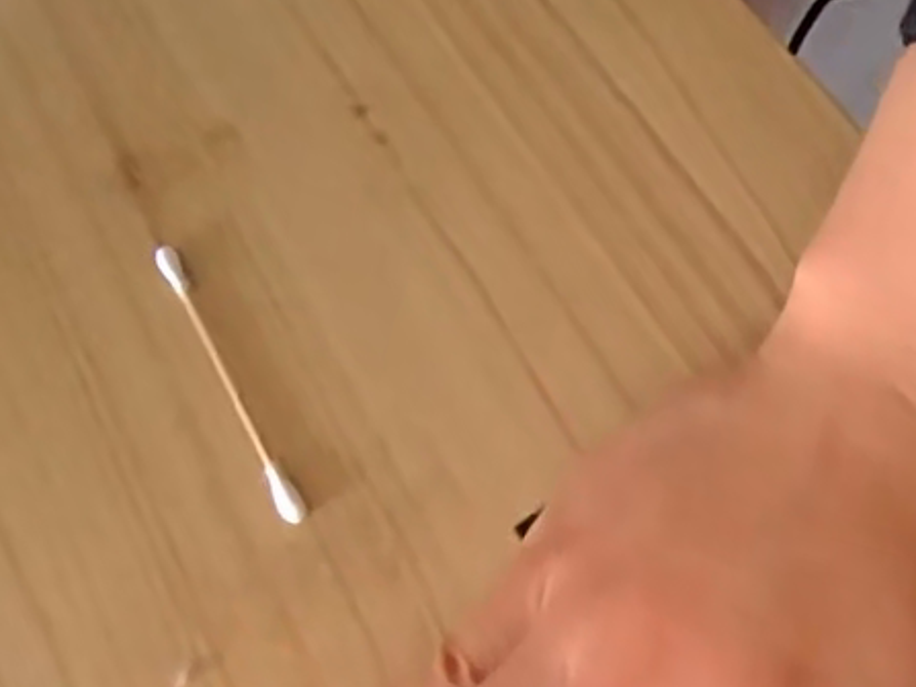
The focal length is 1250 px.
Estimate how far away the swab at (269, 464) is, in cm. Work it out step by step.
Endpoints: (159, 245), (299, 524)
Physical size ≈ 7.0 cm
Apparent size = sqrt((299 - 159)^2 + (524 - 245)^2) = 312 px
Distance from the camera = focal length * physical size / apparent size = 1250 * 7.0 / 312 = 28.0 cm
